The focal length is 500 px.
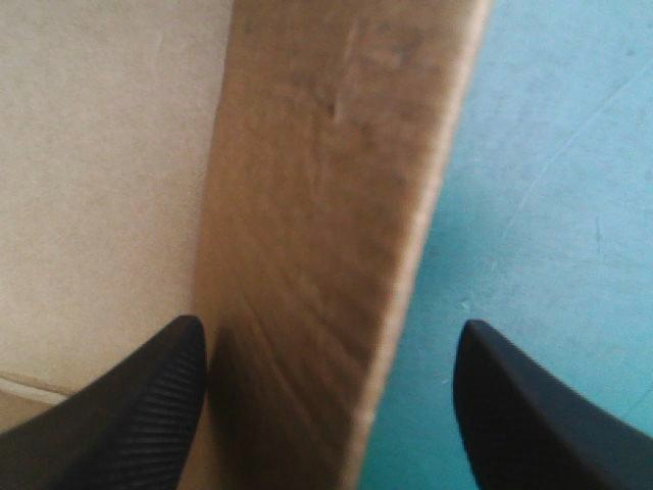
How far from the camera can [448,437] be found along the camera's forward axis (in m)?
0.184

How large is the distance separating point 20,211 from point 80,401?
0.123 m

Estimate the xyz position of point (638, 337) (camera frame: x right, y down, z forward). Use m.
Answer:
(0.105, 0.039, 0.171)

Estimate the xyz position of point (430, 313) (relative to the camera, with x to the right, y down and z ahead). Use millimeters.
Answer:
(36, 32, 176)

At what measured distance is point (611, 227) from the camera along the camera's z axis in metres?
0.165

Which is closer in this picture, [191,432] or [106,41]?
[191,432]

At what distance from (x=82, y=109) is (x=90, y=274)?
0.188ft

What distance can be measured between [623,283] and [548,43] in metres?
0.082

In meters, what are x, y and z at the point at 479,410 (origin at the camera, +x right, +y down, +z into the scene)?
(0.032, 0.039, 0.106)

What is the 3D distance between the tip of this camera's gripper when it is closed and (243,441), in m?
0.027

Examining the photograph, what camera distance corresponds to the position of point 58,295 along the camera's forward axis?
0.603 feet

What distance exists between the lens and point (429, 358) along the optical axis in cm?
17.9

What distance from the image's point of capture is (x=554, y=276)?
170 millimetres

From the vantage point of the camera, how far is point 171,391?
0.099 m

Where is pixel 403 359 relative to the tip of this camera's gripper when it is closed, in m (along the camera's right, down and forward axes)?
(0.026, 0.017, 0.058)

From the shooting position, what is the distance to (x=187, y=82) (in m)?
0.166

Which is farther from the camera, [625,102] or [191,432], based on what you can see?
[625,102]

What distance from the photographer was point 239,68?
0.482 feet

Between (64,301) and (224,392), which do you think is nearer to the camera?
(224,392)

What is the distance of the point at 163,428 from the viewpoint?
9.5cm

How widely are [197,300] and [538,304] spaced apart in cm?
11.5

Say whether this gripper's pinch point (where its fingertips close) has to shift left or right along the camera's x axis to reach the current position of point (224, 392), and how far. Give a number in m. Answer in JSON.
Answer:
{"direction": "left", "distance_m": 0.026}

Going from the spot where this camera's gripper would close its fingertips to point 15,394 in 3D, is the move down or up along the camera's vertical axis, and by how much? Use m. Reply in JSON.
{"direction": "down", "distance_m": 0.032}

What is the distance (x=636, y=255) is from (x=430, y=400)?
0.085m

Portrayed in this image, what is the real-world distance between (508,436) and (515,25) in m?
0.121
